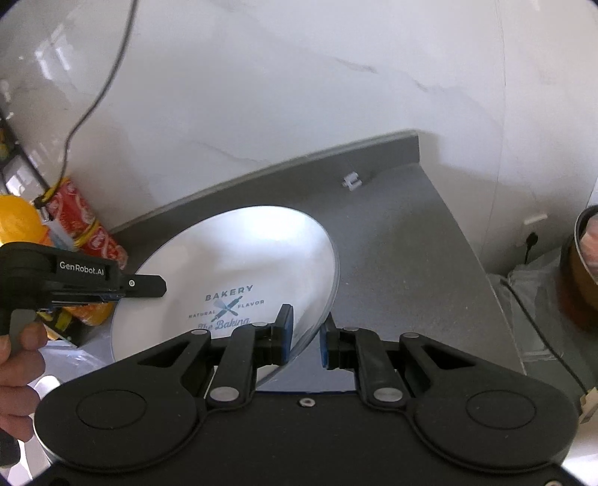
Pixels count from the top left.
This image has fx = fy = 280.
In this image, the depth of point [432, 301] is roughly 24 cm.
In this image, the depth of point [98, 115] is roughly 28 cm.
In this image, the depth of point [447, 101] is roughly 31 cm.
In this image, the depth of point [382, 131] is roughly 34 cm.
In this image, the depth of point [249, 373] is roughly 7 cm.
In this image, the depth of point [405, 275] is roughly 27 cm.
